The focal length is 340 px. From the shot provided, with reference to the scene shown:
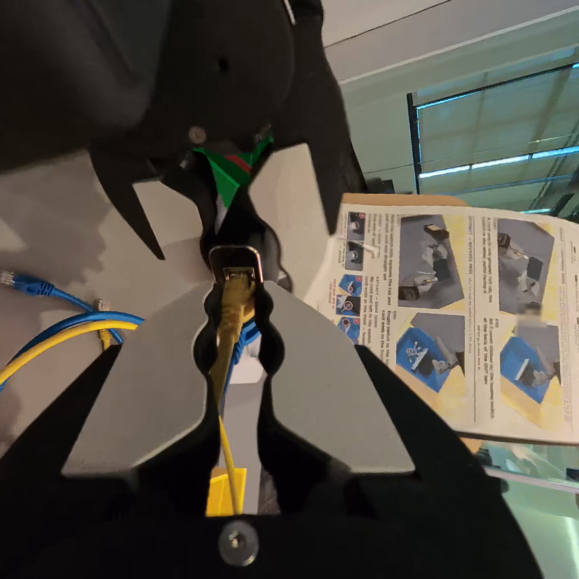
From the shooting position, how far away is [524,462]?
3.77 metres

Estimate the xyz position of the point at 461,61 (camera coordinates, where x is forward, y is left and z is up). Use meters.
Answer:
(3.158, -1.370, 1.867)

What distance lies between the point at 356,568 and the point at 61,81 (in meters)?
0.07

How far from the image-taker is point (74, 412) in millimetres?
68

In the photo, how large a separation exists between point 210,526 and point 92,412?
0.125 feet

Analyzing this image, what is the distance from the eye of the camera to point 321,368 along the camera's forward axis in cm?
8.8

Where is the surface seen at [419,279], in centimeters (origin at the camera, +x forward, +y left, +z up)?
(47.2, -16.2, 1.0)

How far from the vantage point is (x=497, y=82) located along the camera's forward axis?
3897 millimetres

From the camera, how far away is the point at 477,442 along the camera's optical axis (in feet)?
1.45

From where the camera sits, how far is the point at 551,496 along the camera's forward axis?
4199 mm

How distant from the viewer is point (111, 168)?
0.429 ft

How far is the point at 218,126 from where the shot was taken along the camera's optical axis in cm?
11.6

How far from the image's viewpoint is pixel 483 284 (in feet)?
1.55

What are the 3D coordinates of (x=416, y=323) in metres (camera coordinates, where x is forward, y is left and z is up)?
(0.460, -0.156, -0.046)

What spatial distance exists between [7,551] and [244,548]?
0.120ft
